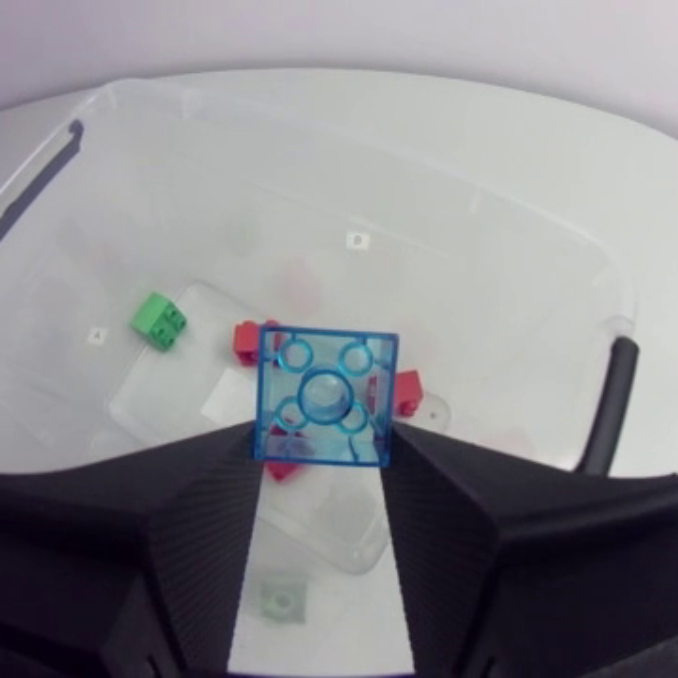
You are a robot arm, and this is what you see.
With the gripper camera view in mind, would the blue translucent brick near 326,370 be narrower than 2 centimeters?
A: No
B: Yes
A
Toward the lime green brick near 159,321: must the blue translucent brick near 326,370 shift left or right in the frame?
A: left
B: right
A
Is the blue translucent brick near 326,370 a place that the lime green brick near 159,321 reaches by moving closer to the camera or farther from the camera?
A: farther
B: closer
B
